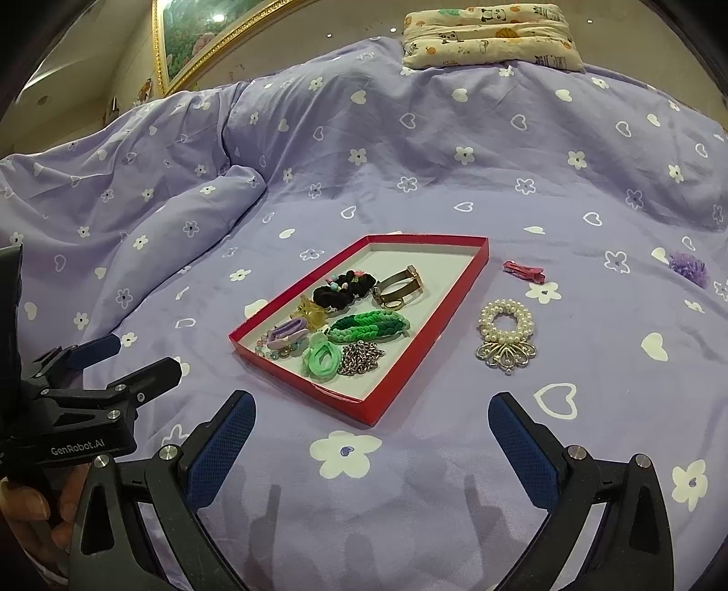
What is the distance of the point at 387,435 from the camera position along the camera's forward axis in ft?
0.580

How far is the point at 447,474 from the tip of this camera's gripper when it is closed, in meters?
0.070

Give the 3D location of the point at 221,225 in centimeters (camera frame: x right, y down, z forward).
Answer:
(-40.3, -23.6, 65.9)

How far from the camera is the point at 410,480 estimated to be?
13.5 cm

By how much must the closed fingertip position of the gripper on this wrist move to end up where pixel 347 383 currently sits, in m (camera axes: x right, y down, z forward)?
(-0.020, 0.024, 0.103)

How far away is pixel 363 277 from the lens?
13.77 inches

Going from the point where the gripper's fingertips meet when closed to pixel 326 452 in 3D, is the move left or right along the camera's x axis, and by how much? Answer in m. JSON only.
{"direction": "left", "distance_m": 0.028}

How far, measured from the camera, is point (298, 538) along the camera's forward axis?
112mm

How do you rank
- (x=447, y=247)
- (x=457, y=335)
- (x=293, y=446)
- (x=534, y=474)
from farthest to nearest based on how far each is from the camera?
(x=447, y=247) → (x=457, y=335) → (x=293, y=446) → (x=534, y=474)

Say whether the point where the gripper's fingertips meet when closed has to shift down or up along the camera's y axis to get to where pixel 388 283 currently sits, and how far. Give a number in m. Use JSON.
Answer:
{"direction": "up", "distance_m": 0.073}

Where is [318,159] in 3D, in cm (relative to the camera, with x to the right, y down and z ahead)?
(-12.8, -38.0, 61.8)

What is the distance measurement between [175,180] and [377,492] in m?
0.973

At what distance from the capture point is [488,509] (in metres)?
0.111

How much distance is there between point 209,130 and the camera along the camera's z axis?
0.704 m

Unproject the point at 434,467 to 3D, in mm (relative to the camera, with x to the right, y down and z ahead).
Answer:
(37, 89, 140)

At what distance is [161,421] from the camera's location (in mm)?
201

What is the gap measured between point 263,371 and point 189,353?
0.408 ft

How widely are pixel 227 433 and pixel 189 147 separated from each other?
1030 mm

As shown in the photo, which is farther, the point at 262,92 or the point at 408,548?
the point at 262,92

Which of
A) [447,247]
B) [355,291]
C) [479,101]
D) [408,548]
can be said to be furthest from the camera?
[479,101]

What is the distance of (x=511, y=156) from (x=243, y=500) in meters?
0.653

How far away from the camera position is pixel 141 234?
19.90 inches

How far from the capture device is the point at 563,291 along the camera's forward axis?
259 mm

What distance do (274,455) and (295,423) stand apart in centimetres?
3.0

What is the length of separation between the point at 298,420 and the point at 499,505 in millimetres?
144

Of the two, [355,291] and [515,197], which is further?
[515,197]
